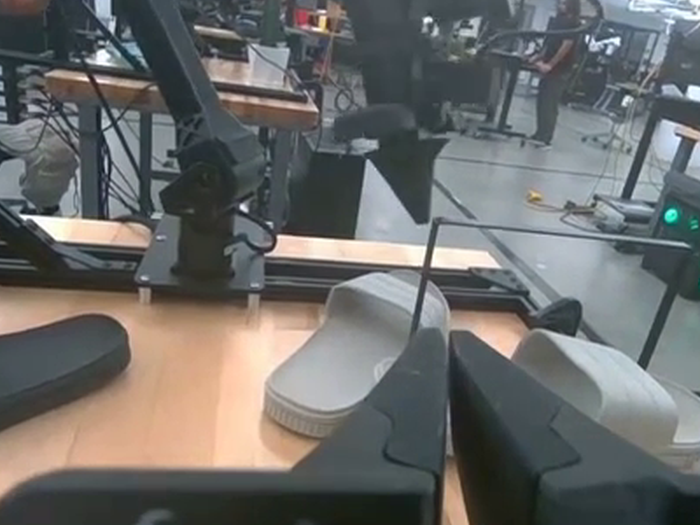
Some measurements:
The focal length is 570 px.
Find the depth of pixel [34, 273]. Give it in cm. Approximately 56.9cm.
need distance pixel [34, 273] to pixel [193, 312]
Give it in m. Approximately 0.157m.
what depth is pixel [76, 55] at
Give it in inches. Approximately 71.1in.
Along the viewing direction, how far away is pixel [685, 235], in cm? Approximately 316.3cm.
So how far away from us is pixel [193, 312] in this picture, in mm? Approximately 571mm.
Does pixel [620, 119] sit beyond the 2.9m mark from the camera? Yes.
